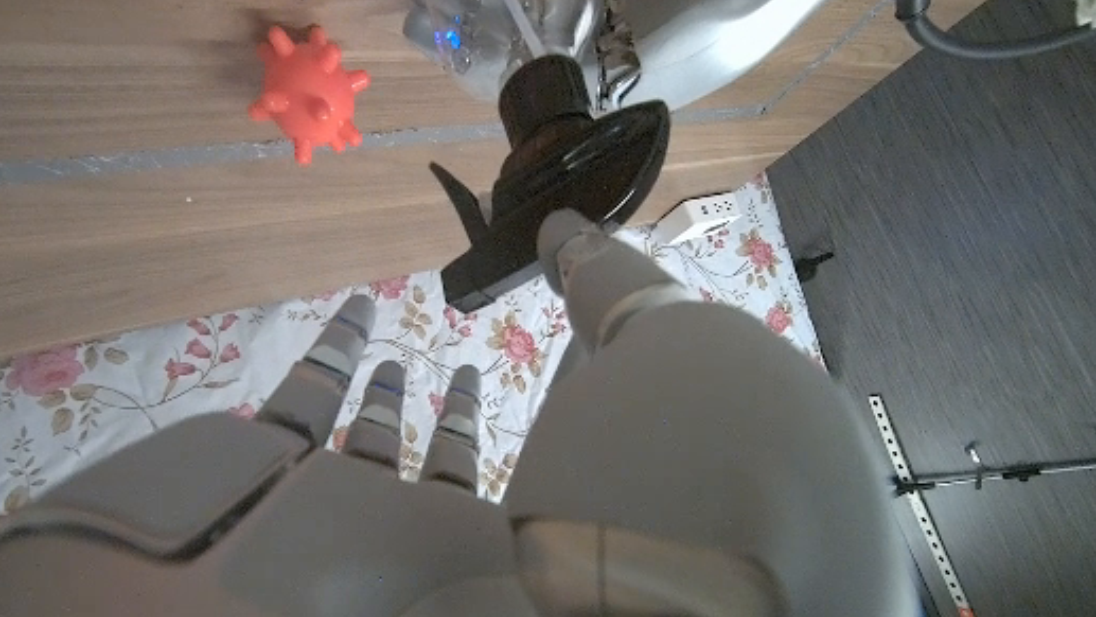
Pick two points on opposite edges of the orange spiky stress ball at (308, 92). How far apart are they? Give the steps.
Real span ≈ 4.8 cm
Opposite edges: (277, 124), (340, 61)
Span in pixels = √((340 - 277)² + (124 - 61)²) = 89 px
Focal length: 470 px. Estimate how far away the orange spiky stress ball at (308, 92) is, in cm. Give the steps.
Depth = focal length × real span / span in pixels = 470 × 4.8 / 89 = 25.3 cm
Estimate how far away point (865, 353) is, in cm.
181.5
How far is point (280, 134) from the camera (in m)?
0.340
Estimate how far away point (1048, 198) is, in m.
1.395
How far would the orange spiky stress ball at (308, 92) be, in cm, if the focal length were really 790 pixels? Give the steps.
Depth = focal length × real span / span in pixels = 790 × 4.8 / 89 = 42.6 cm
